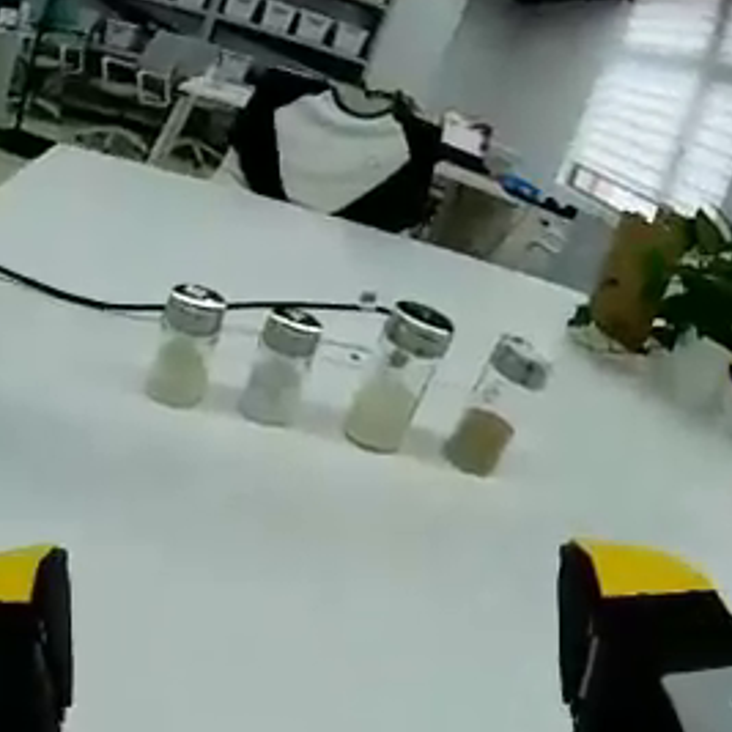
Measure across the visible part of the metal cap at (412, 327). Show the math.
Physical span ≈ 5.2 cm
Opposite edges: (389, 316), (448, 345)
Span in pixels = √((448 - 389)² + (345 - 316)²) = 66 px
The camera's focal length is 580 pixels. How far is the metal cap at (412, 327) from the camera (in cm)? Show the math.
Depth = focal length · physical span / span in pixels = 580 · 5.2 / 66 = 45.7 cm
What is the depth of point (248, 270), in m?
0.764
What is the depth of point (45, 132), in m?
3.810
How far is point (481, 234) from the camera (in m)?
3.514
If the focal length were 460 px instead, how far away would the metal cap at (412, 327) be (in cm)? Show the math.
Depth = focal length · physical span / span in pixels = 460 · 5.2 / 66 = 36.2 cm
